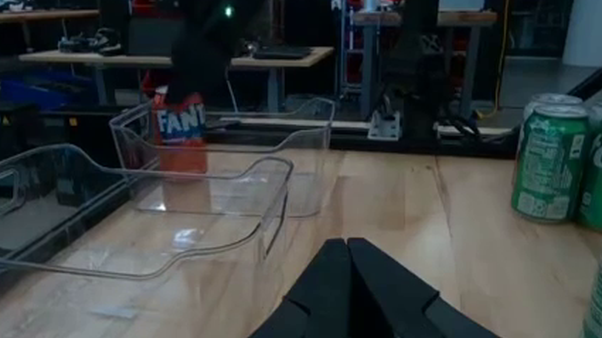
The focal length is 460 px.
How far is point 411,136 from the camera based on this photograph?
0.755m

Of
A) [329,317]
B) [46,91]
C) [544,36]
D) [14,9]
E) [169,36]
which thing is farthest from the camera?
[544,36]

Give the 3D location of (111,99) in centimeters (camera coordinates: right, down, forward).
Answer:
(-139.9, -50.9, 337.7)

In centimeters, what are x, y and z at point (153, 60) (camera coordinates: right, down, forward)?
(-88.1, -65.0, 274.9)

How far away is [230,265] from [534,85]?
4.778 metres

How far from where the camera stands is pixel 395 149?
75.5 cm

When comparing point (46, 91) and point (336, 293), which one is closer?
point (336, 293)

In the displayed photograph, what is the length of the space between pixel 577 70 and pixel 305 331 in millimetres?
5437

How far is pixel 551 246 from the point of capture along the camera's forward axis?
46.4 centimetres

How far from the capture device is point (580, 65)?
15.232 ft

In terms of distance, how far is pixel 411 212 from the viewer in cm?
54.3

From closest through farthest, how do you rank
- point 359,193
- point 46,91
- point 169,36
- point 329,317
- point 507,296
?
point 329,317 → point 507,296 → point 359,193 → point 169,36 → point 46,91

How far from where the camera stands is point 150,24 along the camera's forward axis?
2929mm

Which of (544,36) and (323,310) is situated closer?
(323,310)

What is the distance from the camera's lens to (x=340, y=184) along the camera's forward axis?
0.628 meters

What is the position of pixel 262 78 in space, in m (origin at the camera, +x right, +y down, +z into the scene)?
(-0.264, -0.618, 3.162)

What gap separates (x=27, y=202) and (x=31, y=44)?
3826mm

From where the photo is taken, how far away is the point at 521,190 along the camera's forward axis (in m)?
0.530

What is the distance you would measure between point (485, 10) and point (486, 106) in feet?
4.268

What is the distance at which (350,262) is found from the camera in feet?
0.295

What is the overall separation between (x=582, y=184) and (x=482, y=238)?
0.135 meters

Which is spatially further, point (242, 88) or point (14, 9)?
point (14, 9)

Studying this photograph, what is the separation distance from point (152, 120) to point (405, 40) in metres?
0.388
